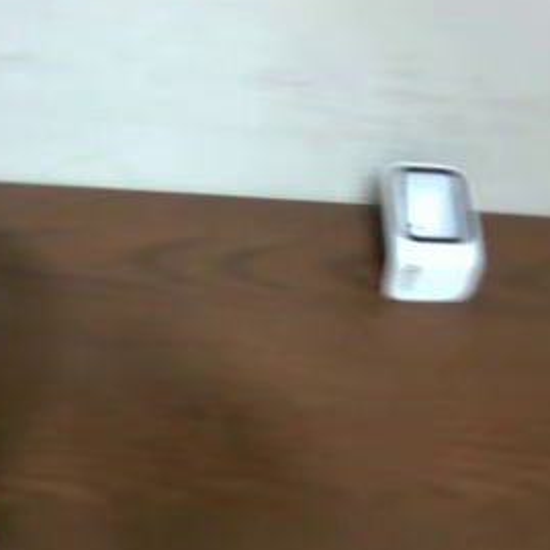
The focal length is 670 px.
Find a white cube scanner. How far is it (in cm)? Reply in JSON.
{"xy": [432, 219], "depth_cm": 63.9}
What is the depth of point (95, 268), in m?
0.630
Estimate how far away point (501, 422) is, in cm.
59.2
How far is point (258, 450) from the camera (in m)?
0.538
